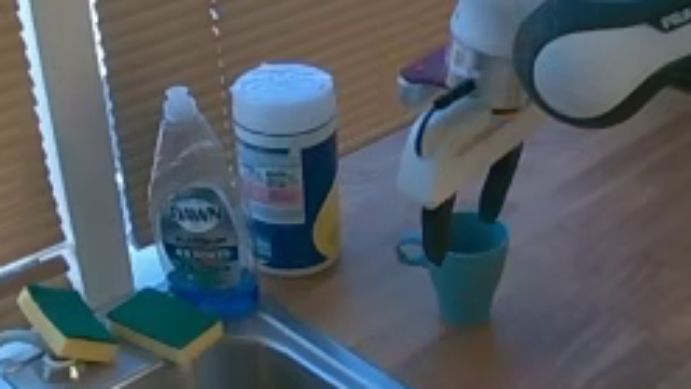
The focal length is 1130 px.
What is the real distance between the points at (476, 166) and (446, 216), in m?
0.053
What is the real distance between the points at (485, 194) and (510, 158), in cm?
5.3
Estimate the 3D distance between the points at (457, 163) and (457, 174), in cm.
1.3
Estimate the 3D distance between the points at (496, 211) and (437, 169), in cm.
18.1
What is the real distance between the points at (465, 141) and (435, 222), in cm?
9.4
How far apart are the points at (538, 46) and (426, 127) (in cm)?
14.3
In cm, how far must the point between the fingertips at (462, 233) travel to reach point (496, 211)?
4.1
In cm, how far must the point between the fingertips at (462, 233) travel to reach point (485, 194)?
4.5
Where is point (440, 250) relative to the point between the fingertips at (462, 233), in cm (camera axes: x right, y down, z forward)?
-2.3, 1.4, -4.7
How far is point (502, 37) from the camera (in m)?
0.876
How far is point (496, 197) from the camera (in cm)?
105.9
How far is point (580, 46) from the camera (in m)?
0.755
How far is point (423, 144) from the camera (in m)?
0.893
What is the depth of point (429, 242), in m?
1.009
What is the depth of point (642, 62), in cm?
74.9
